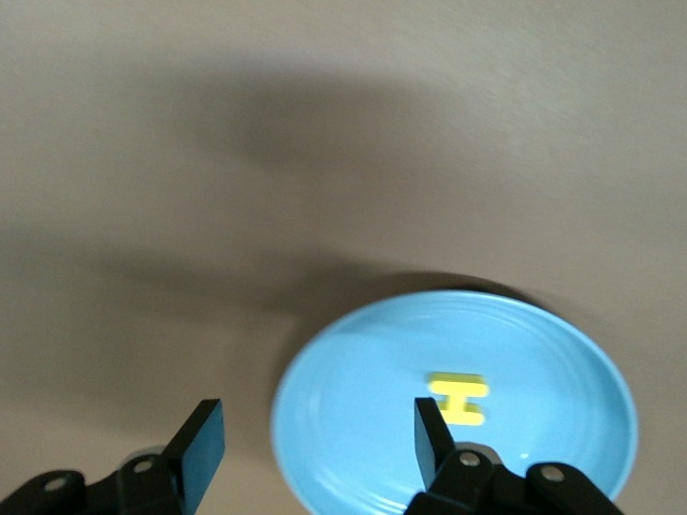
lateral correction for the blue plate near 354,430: right
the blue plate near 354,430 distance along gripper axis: 8.9 centimeters
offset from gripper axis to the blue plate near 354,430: 1.7 centimeters right; 5.8 centimeters down
